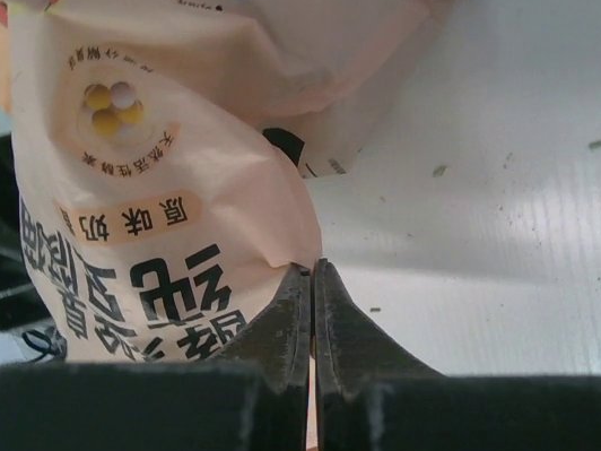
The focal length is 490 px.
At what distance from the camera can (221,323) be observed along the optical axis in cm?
14.9

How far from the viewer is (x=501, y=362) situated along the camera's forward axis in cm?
22.9

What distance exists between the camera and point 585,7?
0.481 ft

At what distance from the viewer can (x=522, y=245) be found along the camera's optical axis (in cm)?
19.6

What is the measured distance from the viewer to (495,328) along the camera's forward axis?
0.222 m

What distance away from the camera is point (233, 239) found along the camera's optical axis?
143 millimetres

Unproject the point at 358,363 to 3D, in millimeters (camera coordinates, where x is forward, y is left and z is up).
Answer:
(76, -9, -21)

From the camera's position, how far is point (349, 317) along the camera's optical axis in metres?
0.099

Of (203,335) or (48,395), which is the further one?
(203,335)

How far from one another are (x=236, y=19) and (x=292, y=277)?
2.86 inches

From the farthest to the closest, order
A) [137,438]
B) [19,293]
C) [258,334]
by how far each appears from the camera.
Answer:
1. [19,293]
2. [258,334]
3. [137,438]

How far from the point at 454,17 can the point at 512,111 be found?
0.040 m

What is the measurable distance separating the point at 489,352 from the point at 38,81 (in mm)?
212

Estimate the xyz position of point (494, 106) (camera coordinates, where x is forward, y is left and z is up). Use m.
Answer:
(0.178, -0.073, 0.044)

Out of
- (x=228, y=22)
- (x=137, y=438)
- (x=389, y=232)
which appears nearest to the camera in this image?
(x=137, y=438)

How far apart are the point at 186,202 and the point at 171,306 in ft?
0.103

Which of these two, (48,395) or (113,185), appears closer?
(48,395)

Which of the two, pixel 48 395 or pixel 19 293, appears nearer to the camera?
pixel 48 395

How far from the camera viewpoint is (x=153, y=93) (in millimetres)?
134

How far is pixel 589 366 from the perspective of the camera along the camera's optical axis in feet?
0.658

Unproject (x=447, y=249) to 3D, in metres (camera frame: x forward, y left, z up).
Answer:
(0.220, -0.067, -0.011)

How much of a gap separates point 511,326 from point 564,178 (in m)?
0.076

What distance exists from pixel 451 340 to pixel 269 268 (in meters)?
0.137
